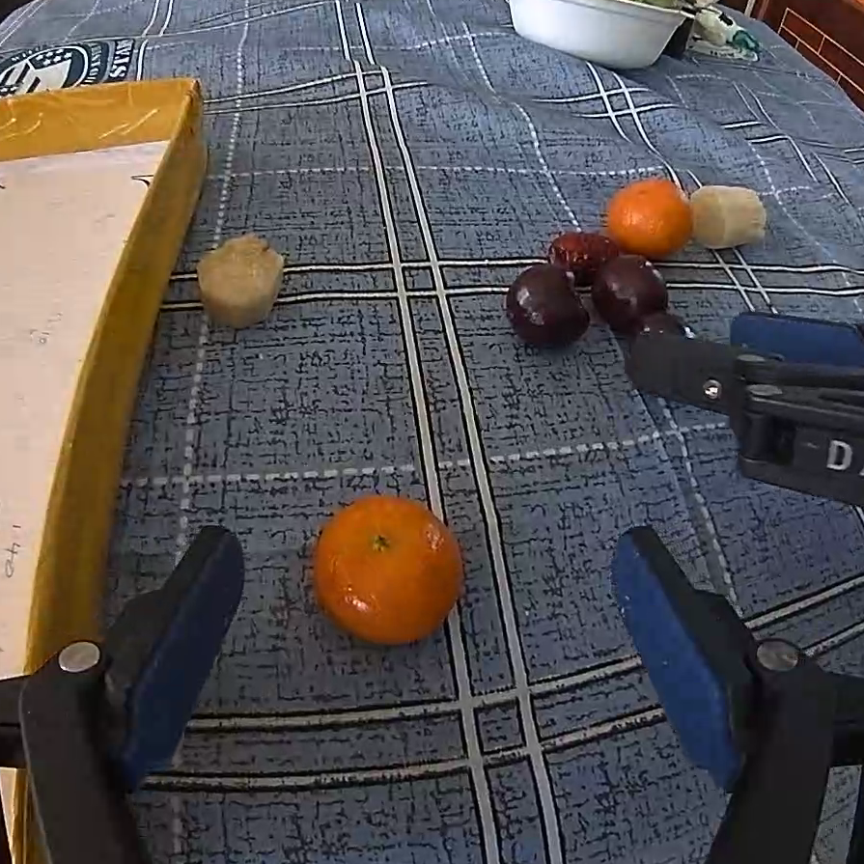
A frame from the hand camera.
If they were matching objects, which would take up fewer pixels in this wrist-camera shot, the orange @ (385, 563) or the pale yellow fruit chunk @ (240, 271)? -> The pale yellow fruit chunk
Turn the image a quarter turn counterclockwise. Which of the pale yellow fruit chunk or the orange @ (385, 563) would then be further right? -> The orange
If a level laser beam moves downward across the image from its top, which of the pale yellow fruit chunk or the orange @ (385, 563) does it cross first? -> The pale yellow fruit chunk
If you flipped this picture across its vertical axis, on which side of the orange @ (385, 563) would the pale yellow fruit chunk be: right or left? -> Right
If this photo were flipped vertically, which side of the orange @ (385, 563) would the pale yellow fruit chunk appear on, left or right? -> Left
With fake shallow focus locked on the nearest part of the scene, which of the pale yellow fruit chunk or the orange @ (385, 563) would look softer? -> The pale yellow fruit chunk
